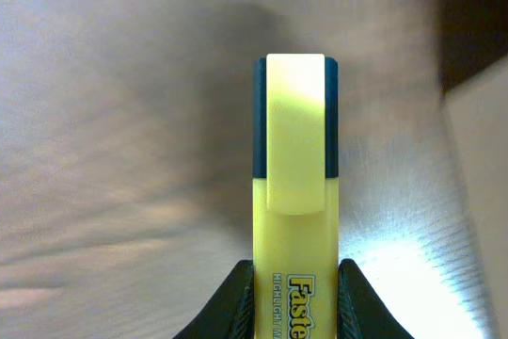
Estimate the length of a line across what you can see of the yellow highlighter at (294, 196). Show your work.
Real size ≈ 2.3 cm
Opposite edges: (253, 196), (338, 196)
Size in the image = 338 − 253 = 85 px
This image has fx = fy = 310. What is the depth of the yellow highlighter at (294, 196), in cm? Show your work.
Distance from the camera = focal length × real size ÷ size in the image = 310 × 2.3 ÷ 85 = 8.4 cm
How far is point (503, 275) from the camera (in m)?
0.136
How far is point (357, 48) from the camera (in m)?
0.143
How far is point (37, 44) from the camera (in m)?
0.161
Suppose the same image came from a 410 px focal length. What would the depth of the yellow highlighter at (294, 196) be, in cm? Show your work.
Distance from the camera = focal length × real size ÷ size in the image = 410 × 2.3 ÷ 85 = 11.1 cm
